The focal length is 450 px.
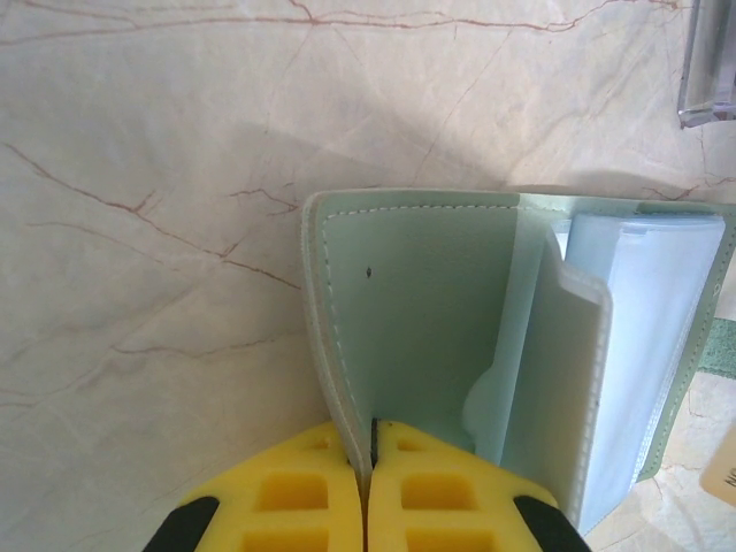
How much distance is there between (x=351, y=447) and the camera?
7.5 centimetres

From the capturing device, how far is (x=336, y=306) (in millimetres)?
77

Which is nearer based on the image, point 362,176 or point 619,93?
point 362,176

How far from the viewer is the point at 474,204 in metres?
0.09

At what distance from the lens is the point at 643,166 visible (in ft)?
0.40

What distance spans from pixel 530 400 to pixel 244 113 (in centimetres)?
8.8

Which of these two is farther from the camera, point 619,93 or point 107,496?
point 619,93

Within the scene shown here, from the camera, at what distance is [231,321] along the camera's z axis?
77 mm

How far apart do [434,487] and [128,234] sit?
6.0 cm

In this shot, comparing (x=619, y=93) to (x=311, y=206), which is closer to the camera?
(x=311, y=206)

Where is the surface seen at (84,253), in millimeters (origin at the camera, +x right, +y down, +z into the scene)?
(-39, -3, 64)

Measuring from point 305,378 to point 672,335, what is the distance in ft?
0.36

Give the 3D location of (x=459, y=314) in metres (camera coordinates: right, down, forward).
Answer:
(0.021, 0.008, 0.099)

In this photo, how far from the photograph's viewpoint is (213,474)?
0.08 meters

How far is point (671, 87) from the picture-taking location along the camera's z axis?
0.386ft

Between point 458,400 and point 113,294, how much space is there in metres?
0.07

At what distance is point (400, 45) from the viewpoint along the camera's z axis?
0.08 metres

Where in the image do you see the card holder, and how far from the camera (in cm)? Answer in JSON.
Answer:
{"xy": [414, 311], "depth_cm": 9.2}
